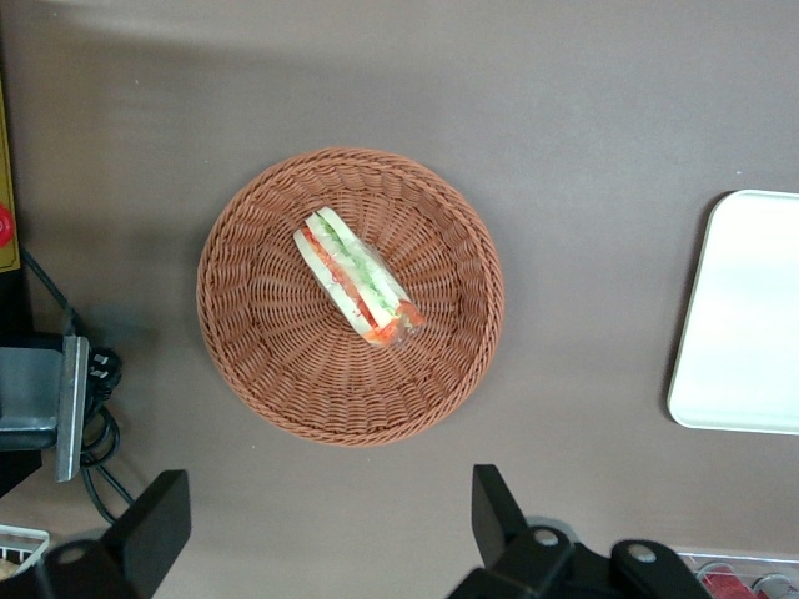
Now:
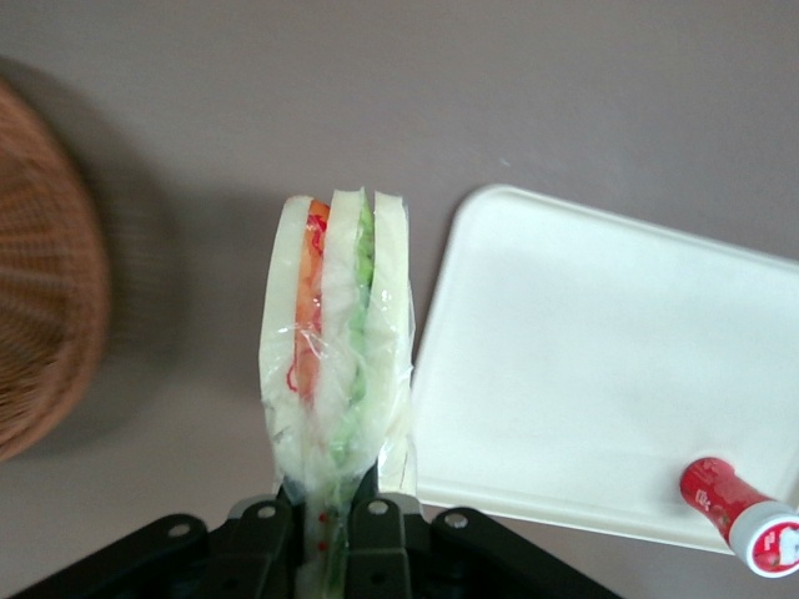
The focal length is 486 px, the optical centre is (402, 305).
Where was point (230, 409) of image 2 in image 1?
[552, 373]
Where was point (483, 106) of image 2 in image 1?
[724, 134]
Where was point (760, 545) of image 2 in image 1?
out of view
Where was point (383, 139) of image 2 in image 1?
[654, 168]
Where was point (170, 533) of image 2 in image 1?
on the gripper
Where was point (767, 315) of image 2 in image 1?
out of view
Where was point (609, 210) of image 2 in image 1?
out of view
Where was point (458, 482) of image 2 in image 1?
[718, 407]
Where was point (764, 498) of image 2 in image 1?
out of view
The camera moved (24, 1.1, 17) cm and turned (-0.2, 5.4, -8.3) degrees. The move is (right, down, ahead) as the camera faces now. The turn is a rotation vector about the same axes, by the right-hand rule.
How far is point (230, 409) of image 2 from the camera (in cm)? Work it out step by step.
Match in image 1: (552, 373)
Lens distortion: small
With the camera's turn undone = (552, 373) rotated by (0.2, -5.4, 8.3) degrees = (492, 387)
Shift in x = 492 - 230 = 262 px
Pixels from centre = 492 - 402 = 90 px
Depth = (focal length * move right - pixels from centre * move ahead) / shift = (486 * 24 - 90 * 17) / 262 = (11664 - 1530) / 262 = 10134 / 262 = 38.7 cm
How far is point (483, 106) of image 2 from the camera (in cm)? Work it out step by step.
Match in image 1: (724, 134)
Lens distortion: small
With the camera's turn undone = (724, 134) rotated by (0.2, -5.4, 8.3) degrees = (682, 184)
Shift in x = 682 - 483 = 199 px
Pixels from centre = 682 - 402 = 280 px
Depth = (focal length * move right - pixels from centre * move ahead) / shift = (486 * 24 - 280 * 17) / 199 = (11664 - 4760) / 199 = 6904 / 199 = 34.7 cm
